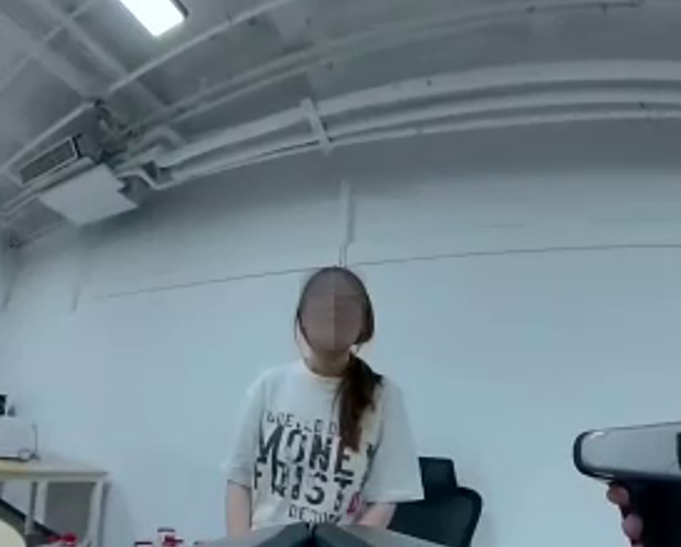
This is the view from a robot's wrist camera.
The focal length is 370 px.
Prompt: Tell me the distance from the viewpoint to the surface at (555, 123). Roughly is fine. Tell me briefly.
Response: About 2.5m from the camera.

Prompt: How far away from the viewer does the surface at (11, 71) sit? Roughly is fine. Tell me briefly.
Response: Estimated at 2.6m.

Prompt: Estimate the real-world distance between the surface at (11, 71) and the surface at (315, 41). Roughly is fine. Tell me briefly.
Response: I get 2.8m.

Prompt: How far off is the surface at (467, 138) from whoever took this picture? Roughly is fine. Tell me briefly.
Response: Around 2.7m.

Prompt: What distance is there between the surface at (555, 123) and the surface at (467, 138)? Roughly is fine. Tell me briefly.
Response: ~0.6m

